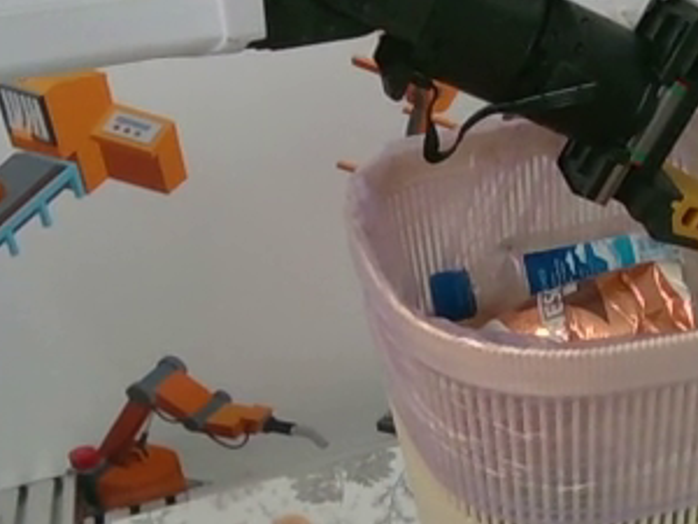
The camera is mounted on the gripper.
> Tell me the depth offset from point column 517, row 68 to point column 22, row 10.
-0.066 m.
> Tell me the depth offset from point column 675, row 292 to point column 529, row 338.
-0.116 m.
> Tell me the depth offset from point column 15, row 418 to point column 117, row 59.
-0.415 m.
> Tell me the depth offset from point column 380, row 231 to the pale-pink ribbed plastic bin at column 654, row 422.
-0.135 m.
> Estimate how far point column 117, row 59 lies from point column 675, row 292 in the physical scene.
0.283 m.
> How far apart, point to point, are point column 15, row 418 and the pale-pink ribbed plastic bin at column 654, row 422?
0.583 m.
